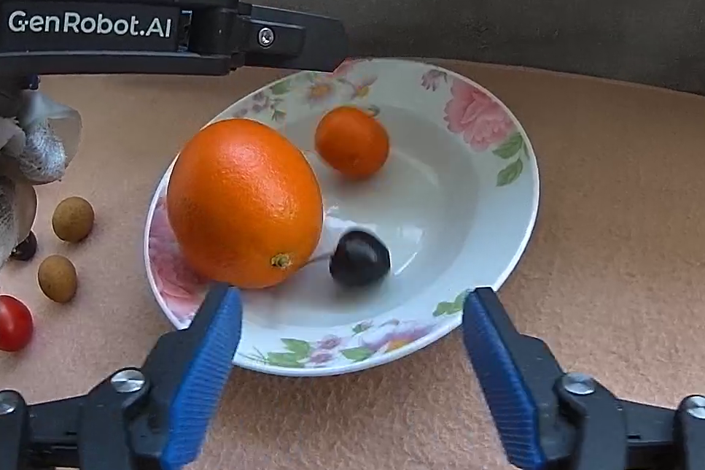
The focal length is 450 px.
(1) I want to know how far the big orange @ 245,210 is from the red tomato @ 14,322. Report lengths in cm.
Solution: Roughly 16.5 cm
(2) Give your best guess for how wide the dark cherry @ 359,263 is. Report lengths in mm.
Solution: Roughly 22 mm
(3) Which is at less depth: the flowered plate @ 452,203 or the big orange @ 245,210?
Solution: The big orange
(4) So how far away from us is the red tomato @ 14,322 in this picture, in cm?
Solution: Roughly 18.9 cm
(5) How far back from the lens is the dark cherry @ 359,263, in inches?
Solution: Roughly 6.8 in
